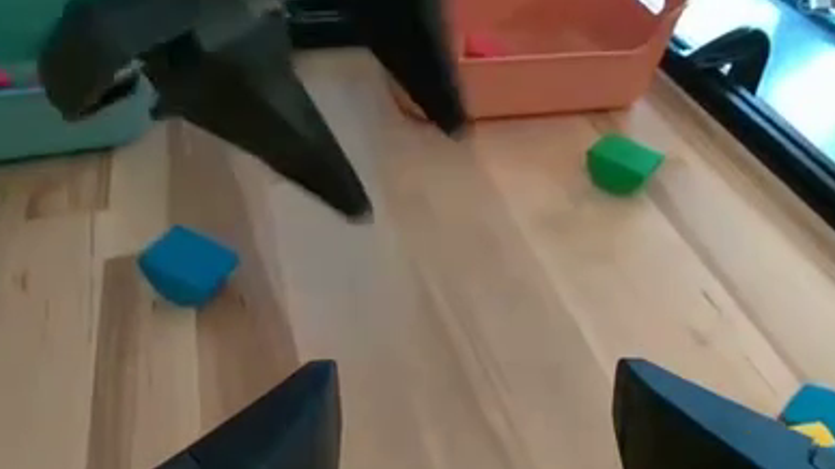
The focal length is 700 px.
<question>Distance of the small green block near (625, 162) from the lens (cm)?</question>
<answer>About 41.2 cm from the camera.</answer>
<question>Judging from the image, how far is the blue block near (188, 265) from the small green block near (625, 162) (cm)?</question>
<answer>About 25.1 cm apart.</answer>
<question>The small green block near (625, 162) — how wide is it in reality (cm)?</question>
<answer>Close to 3.6 cm.</answer>
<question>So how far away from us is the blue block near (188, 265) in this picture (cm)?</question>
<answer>I'd estimate 32.6 cm.</answer>
